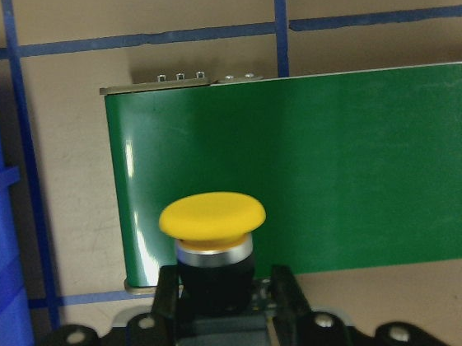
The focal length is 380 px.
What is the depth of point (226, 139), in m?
0.287
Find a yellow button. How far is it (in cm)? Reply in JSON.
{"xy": [210, 216], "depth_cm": 14.9}
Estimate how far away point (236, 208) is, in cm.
15.4
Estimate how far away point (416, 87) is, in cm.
28.2
